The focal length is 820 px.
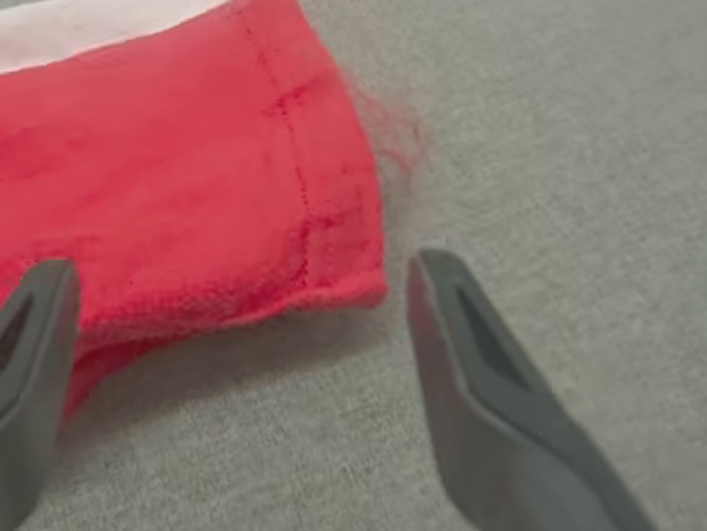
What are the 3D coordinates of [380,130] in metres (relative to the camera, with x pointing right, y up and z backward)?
(0.006, 0.036, -0.220)

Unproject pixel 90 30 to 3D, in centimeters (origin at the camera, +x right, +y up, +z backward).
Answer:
(-8.2, 7.3, -24.4)

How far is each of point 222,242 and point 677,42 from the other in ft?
0.44

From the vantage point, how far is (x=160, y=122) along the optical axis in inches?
8.31

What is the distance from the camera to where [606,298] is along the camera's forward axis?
17.8cm

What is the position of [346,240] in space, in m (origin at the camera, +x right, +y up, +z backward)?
(-0.002, 0.005, -0.177)

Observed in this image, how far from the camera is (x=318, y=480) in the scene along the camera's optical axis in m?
0.16

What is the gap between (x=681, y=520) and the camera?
0.15 m

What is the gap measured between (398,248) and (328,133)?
1.23 inches

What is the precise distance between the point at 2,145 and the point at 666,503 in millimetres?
175

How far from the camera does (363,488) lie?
0.527 feet

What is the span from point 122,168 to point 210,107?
2.9 cm

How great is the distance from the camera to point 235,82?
219 mm

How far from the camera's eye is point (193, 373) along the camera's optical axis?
18.0 cm

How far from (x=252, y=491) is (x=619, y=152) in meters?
0.12

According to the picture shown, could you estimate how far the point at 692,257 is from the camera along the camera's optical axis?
0.18 m

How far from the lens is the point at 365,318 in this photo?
0.18 meters

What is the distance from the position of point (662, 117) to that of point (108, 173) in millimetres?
136
